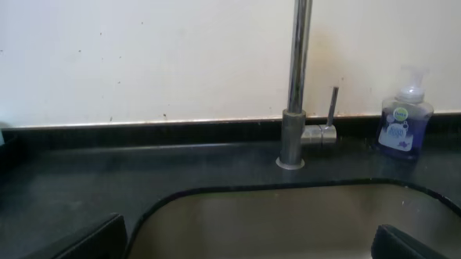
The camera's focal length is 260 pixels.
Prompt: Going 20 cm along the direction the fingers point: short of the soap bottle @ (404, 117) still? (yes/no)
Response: yes

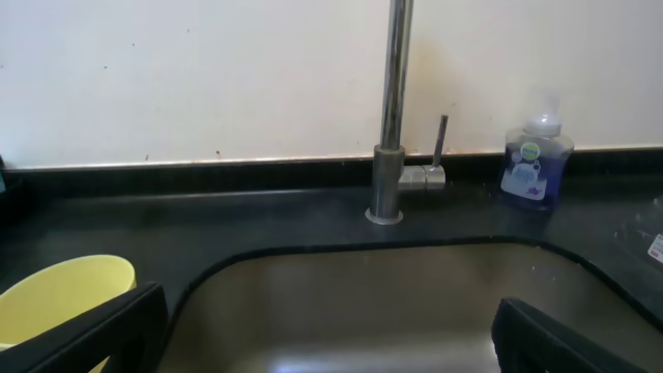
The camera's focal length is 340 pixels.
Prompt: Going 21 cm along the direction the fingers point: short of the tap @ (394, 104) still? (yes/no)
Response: yes

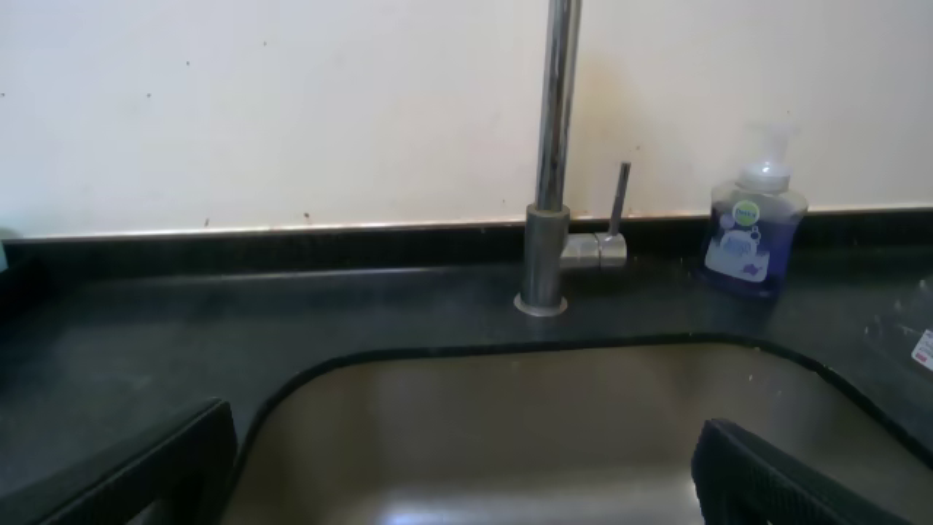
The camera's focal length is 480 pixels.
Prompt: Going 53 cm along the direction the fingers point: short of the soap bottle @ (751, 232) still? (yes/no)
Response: no

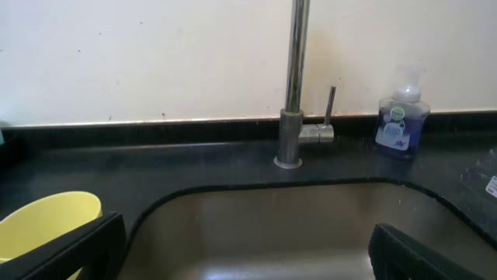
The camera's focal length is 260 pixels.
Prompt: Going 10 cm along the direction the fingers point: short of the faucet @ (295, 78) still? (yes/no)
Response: yes

